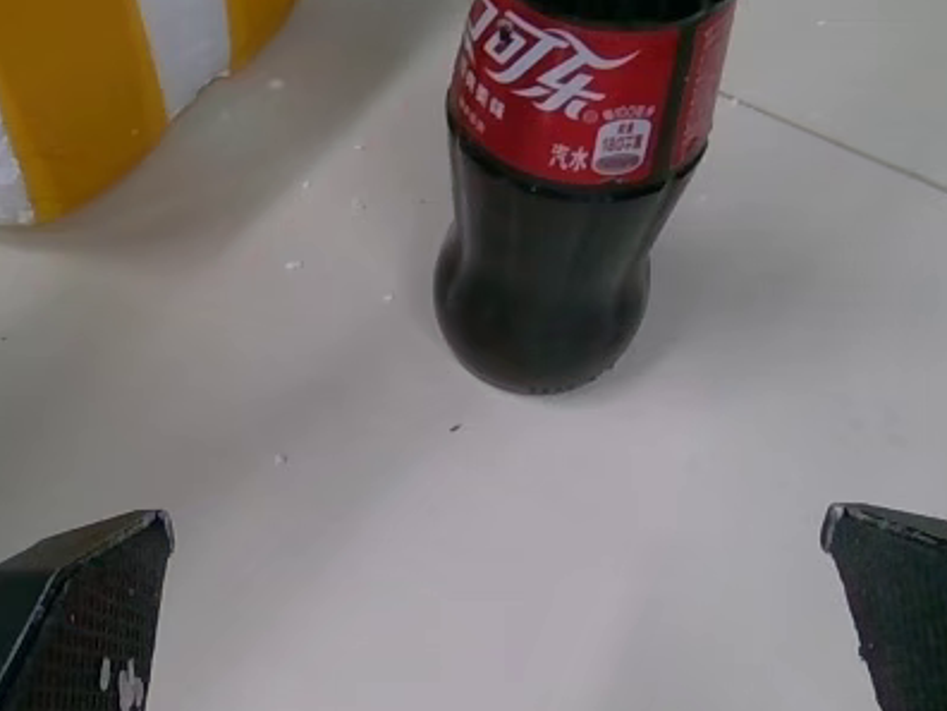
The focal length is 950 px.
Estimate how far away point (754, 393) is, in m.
0.263
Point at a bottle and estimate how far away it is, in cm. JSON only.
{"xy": [587, 84], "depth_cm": 17.1}
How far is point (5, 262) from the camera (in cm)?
28.5
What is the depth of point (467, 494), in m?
0.250
